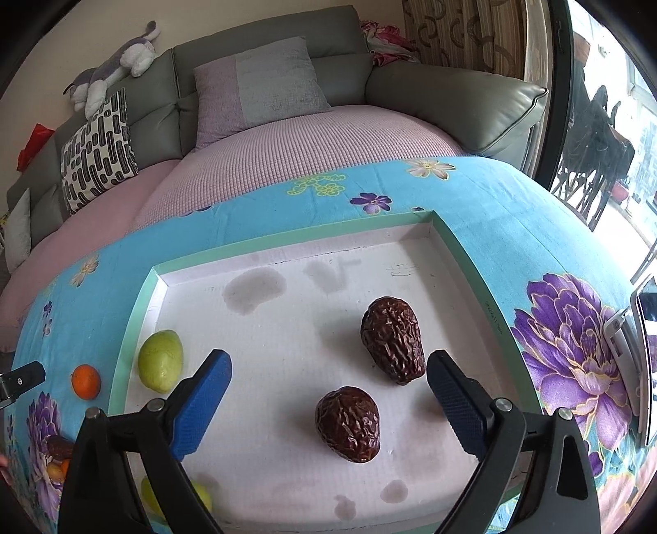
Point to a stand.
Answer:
[623, 359]

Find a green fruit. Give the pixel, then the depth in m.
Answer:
(160, 360), 0.146 m

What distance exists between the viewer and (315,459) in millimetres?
125

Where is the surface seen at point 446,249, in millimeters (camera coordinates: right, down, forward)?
(105, -29, 202)

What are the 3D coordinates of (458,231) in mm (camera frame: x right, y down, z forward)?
(137, -53, 233)

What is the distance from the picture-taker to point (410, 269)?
21.0 centimetres

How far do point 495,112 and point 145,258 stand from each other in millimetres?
678

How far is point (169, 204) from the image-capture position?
39.6 cm

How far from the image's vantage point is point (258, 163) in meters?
0.41

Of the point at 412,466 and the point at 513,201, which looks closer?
the point at 412,466

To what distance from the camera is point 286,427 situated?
0.459ft

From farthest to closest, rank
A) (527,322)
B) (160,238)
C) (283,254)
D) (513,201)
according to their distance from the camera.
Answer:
(160,238), (513,201), (283,254), (527,322)

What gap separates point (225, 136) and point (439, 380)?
0.76 meters

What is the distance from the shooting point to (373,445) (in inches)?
4.39

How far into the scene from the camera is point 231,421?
0.474ft

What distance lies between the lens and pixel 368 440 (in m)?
0.11

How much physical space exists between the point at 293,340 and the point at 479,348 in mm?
138

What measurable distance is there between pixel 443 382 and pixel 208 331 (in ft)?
0.59

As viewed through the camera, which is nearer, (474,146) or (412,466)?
(412,466)

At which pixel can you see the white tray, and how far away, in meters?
(287, 238), 0.221 meters
